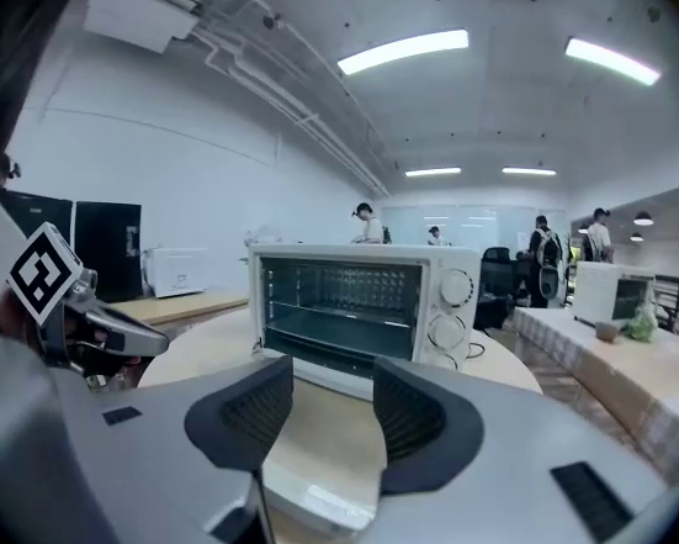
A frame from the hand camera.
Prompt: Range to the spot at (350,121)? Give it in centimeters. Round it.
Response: Looks like 325 cm.

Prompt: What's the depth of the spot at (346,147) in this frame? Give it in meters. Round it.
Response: Roughly 3.05 m.

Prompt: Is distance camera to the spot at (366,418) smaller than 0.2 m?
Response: nope

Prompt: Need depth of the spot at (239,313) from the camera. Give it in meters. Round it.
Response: 0.73 m from the camera.

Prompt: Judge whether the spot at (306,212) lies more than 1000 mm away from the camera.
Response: yep

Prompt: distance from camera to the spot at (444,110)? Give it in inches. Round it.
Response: About 111 in.

